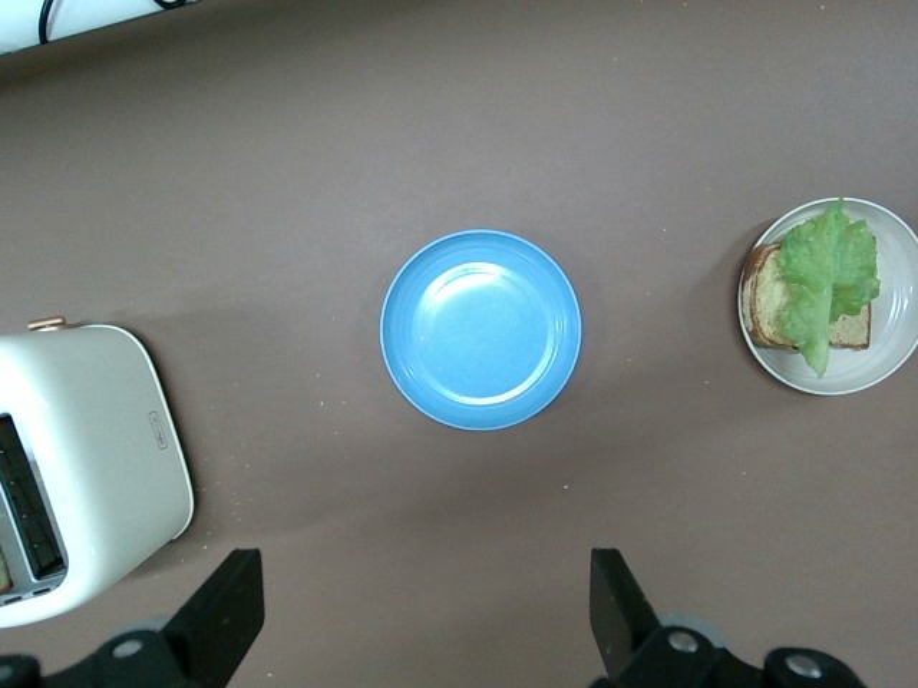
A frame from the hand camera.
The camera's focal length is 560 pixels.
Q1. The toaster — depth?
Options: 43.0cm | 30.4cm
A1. 43.0cm

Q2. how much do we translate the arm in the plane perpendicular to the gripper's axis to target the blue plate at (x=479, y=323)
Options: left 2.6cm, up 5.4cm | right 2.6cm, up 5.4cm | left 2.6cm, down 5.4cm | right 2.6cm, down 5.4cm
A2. right 2.6cm, up 5.4cm

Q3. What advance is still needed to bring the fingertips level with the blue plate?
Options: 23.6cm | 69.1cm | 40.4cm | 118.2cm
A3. 40.4cm

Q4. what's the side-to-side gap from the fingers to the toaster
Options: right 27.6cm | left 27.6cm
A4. left 27.6cm

